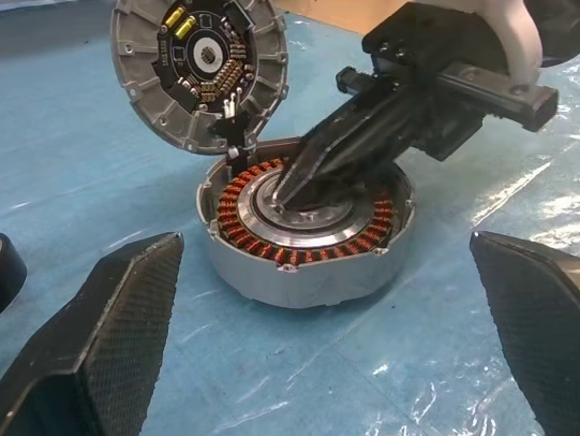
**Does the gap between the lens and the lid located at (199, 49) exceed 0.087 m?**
yes

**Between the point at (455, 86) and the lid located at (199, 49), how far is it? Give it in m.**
0.110

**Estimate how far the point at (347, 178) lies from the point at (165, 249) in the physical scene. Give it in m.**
0.102

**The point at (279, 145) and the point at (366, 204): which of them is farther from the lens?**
point at (279, 145)

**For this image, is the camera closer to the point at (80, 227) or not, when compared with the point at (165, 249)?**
no

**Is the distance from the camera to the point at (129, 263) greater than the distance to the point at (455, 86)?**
no

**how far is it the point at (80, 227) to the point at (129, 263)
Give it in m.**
0.156

